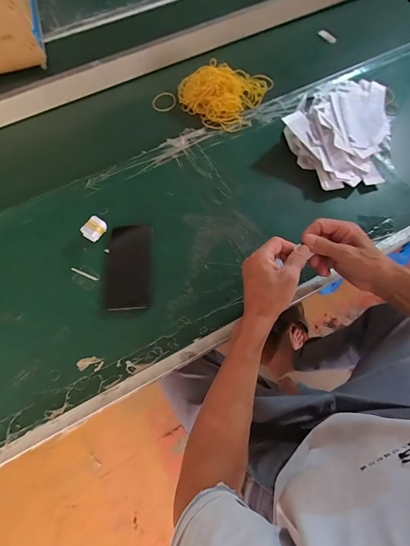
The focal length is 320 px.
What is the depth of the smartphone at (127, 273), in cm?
55.9
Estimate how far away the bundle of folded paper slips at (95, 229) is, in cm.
57.3
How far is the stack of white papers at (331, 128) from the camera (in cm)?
65.8
